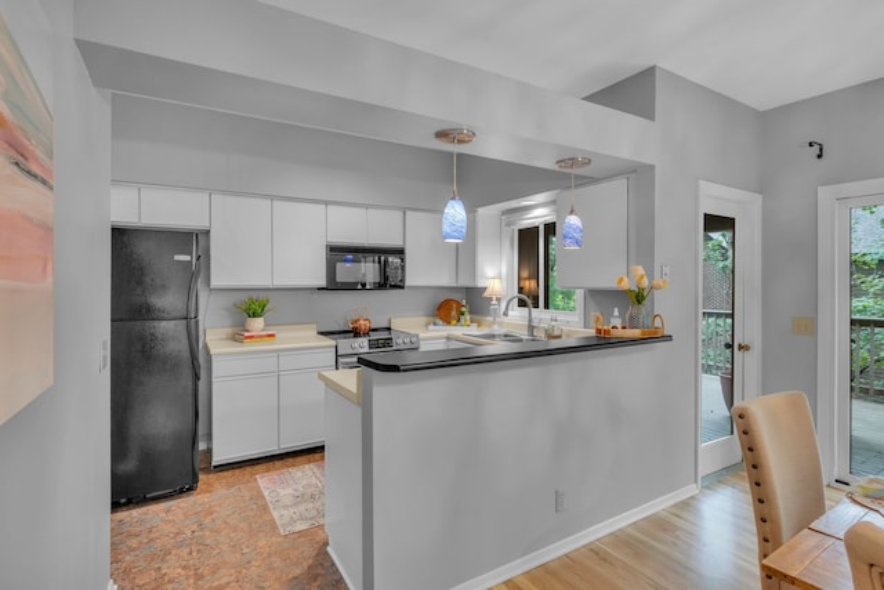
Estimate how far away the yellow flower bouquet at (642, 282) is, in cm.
275.2
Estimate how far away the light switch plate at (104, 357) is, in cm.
187.5
